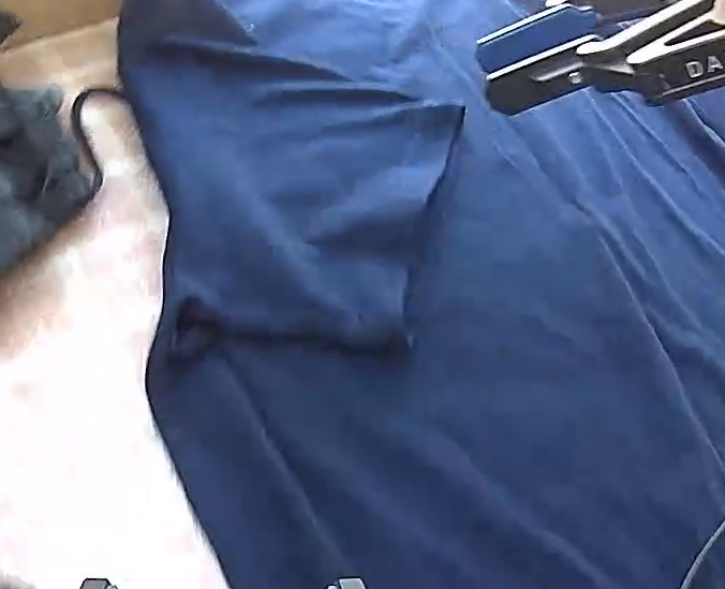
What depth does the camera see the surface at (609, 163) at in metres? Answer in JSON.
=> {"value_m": 0.408}
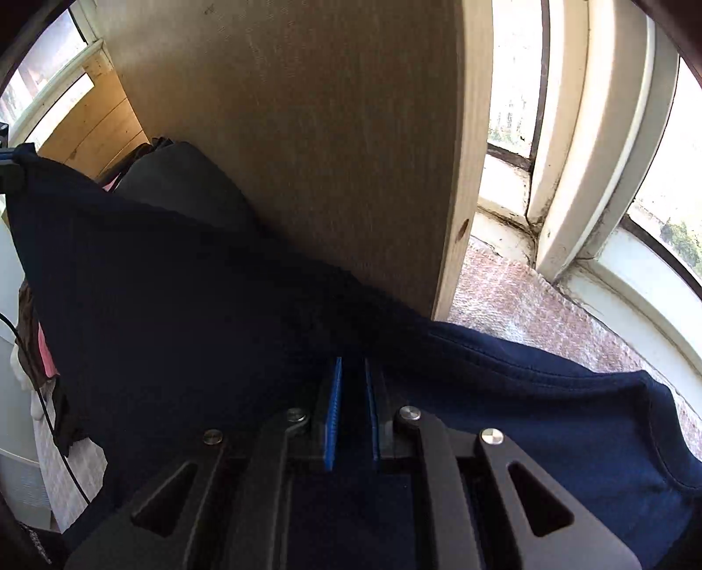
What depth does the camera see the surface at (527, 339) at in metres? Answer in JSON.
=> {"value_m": 0.116}
